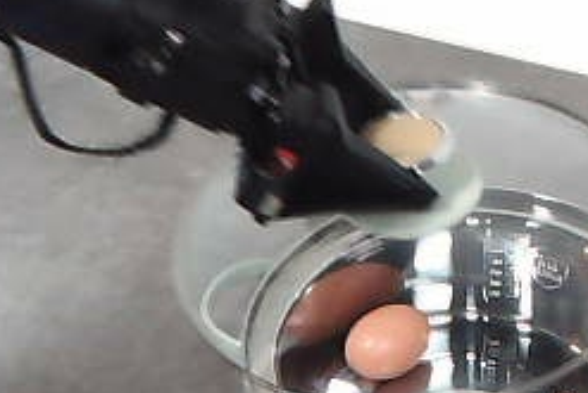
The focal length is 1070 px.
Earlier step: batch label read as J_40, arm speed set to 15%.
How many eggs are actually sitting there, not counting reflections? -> Just one
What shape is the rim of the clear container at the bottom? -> The rim is curved and looks round.
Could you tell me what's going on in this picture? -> A black gripper is at a tan-topped knob on a clear, round piece, next to a shiny clear container with a brown egg in it, on a grey surface.
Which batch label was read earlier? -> J_40
Is the egg at (384, 341) more than 1 inch in width? (Y/N) -> Y.
